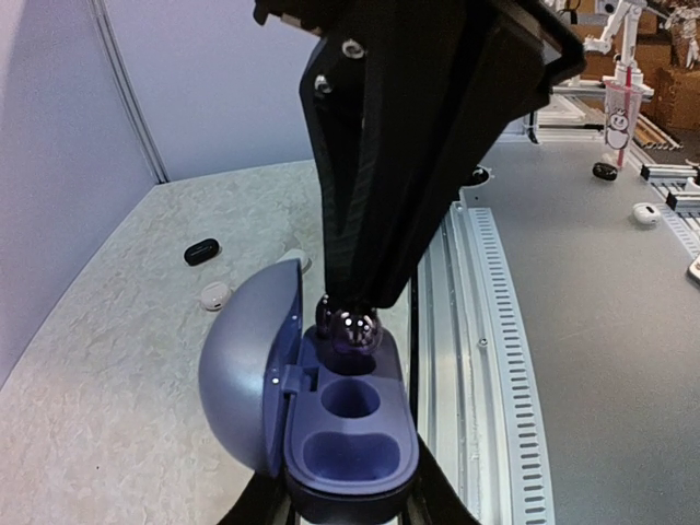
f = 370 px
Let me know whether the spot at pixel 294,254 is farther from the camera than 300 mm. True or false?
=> True
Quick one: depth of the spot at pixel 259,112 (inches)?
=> 34.1 in
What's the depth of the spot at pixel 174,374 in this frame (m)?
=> 0.441 m
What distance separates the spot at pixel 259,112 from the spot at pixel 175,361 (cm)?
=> 64.9 cm
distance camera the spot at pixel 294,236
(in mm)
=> 632 mm
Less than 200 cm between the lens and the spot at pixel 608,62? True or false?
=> True
